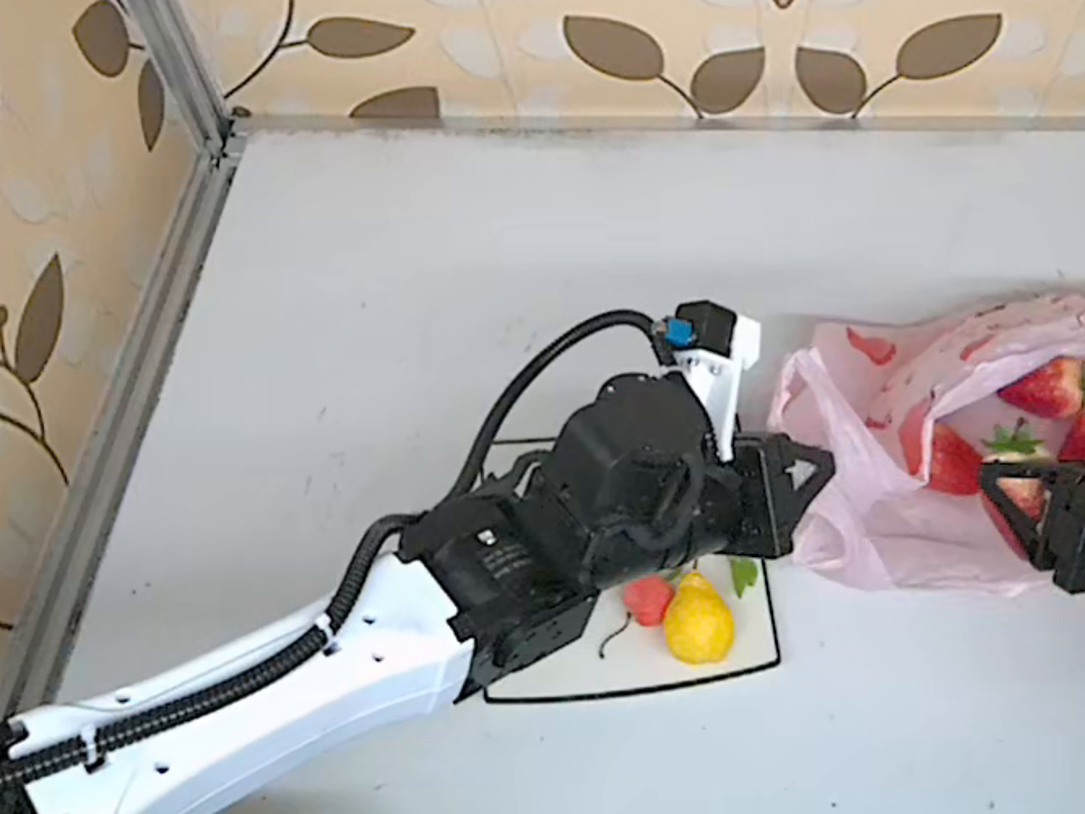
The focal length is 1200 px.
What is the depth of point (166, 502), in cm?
97.2
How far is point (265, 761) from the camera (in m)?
0.48
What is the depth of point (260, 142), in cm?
123.5
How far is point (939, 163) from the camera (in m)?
1.23
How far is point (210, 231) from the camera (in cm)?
116.2
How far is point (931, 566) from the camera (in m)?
0.84
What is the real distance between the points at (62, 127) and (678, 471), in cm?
69.5
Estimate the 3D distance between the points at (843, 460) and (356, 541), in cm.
33.1
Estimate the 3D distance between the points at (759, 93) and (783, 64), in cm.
4.5
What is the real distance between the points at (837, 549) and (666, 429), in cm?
22.2
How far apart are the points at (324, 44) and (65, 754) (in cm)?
86.5
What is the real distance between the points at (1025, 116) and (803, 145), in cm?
24.0
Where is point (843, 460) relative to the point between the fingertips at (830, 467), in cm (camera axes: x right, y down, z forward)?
0.9, -0.3, 0.9
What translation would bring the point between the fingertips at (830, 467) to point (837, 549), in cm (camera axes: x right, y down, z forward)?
0.3, 5.1, -0.8
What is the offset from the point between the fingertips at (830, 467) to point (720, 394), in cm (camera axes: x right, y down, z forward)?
-7.1, -5.4, -6.5
